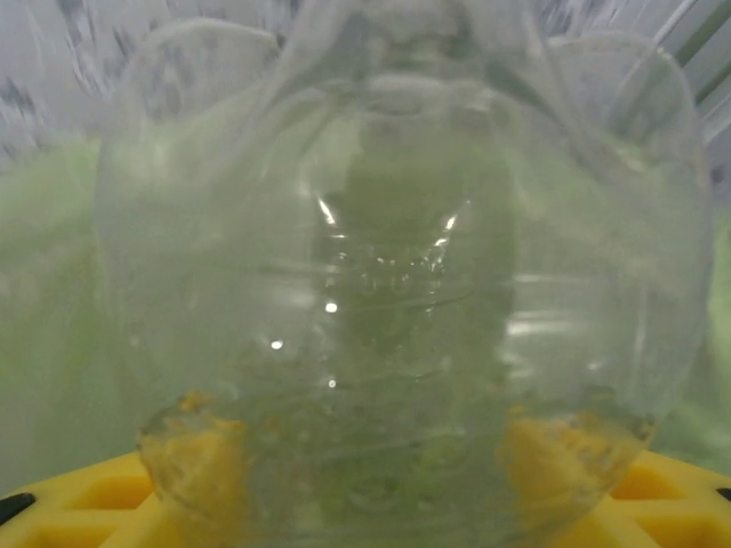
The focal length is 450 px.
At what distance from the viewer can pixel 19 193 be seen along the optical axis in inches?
9.26

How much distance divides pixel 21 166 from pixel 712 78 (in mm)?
345

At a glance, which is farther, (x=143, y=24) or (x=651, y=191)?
(x=651, y=191)

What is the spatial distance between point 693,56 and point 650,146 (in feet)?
0.148

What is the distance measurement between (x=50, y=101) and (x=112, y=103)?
25 millimetres

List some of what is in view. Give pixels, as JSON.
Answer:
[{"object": "clear bottle", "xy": [388, 287]}, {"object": "green liner", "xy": [46, 297]}]

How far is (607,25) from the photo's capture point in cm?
21.3

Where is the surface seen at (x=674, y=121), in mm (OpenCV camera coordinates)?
(163, -81, 234)

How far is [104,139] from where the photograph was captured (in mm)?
215

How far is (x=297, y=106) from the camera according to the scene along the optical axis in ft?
0.719

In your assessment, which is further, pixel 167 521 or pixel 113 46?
pixel 113 46

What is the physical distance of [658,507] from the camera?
61 millimetres

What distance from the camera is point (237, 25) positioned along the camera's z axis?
18.4 cm

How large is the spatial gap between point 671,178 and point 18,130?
12.99 inches

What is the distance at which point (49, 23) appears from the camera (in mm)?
170

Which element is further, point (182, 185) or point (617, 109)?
point (617, 109)

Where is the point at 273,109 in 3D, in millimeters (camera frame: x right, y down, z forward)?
(-46, -81, 218)

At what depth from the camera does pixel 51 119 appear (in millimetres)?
204
